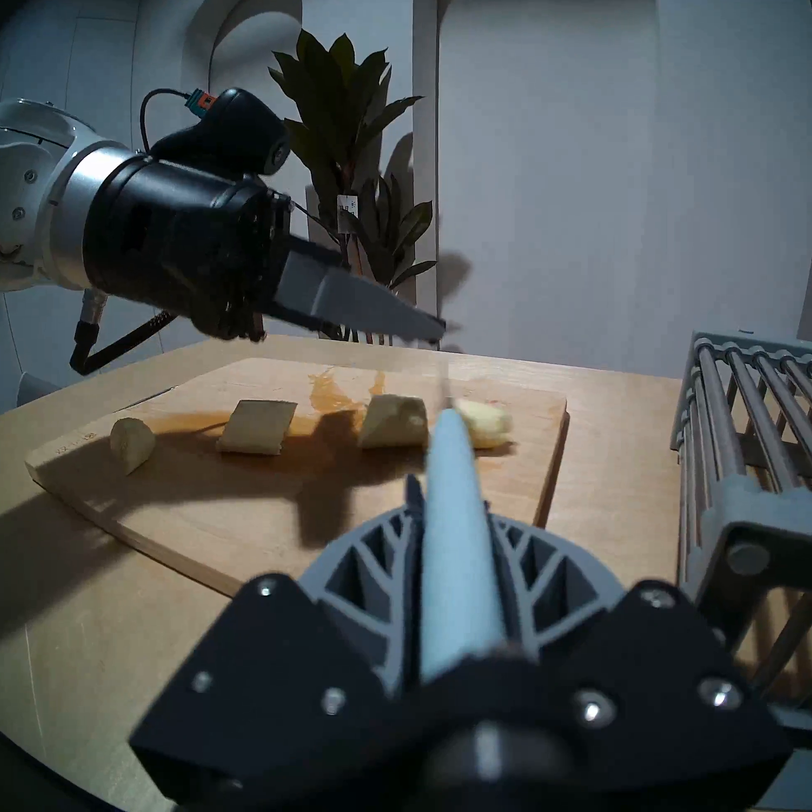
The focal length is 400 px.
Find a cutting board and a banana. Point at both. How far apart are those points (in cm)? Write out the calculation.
Cutting board: pixel (260, 509), depth ≈ 20.0 cm
Banana: pixel (255, 427), depth ≈ 23.7 cm
Offset across the image ≈ 4.5 cm
Depth offset = 23.7 - 20.0 = 3.7 cm
Distance = √(offset across the image² + depth offset²) = √(4.5² + 3.7²) = 5.8 cm
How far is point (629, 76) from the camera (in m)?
1.18
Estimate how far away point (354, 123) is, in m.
1.21
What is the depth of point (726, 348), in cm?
23.5
